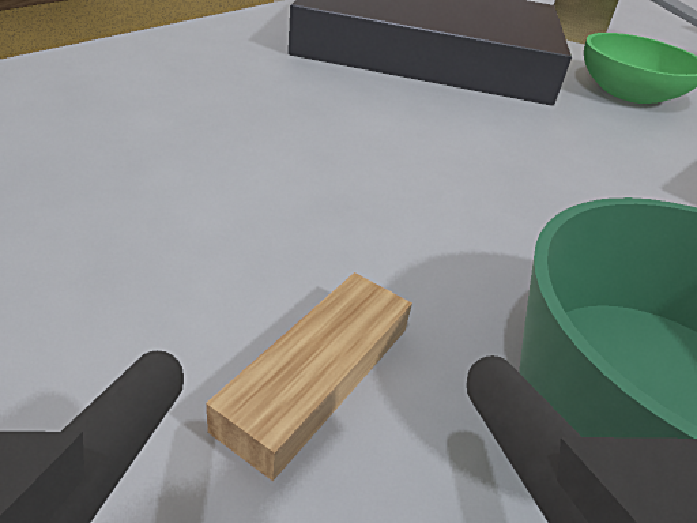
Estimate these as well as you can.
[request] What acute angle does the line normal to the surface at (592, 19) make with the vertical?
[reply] Approx. 90°.
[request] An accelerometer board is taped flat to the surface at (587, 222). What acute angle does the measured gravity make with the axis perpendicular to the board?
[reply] Approx. 78°.
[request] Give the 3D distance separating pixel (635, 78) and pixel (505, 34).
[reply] Approx. 4.1 in.
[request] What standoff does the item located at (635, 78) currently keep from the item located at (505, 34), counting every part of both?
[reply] Approx. 0.8 in.
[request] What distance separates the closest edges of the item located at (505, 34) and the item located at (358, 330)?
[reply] Approx. 10.4 in.
